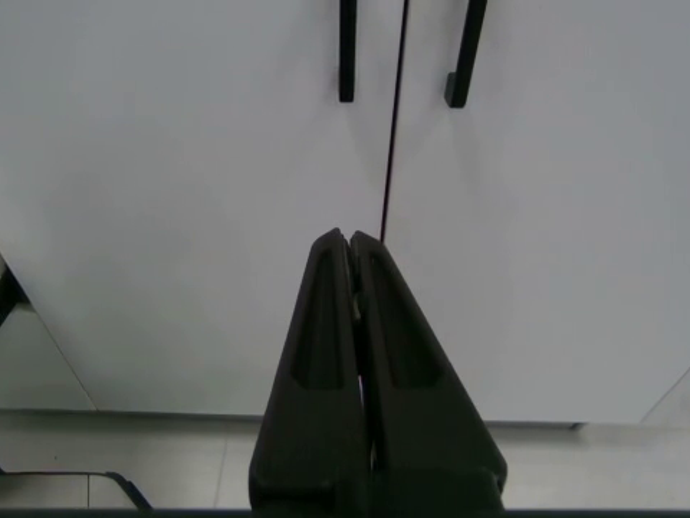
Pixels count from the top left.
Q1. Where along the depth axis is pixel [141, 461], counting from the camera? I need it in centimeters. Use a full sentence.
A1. Pixel [141, 461] has a depth from the camera of 67.2 centimeters.

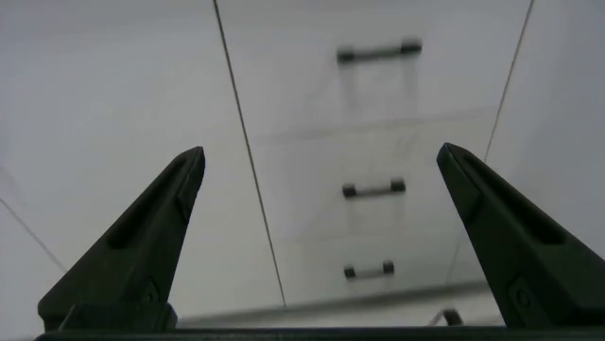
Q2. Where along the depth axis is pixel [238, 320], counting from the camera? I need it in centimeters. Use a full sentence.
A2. Pixel [238, 320] has a depth from the camera of 73.2 centimeters.

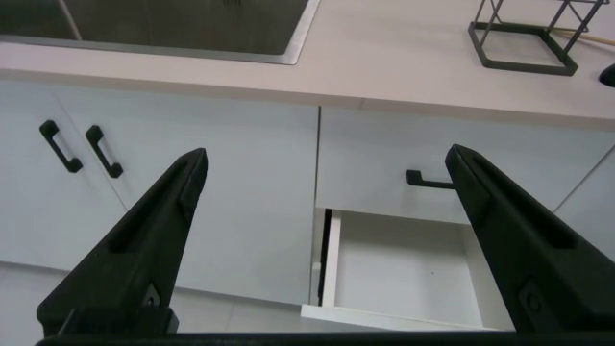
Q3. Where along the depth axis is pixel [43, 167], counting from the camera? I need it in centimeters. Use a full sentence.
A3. Pixel [43, 167] has a depth from the camera of 55.9 centimeters.

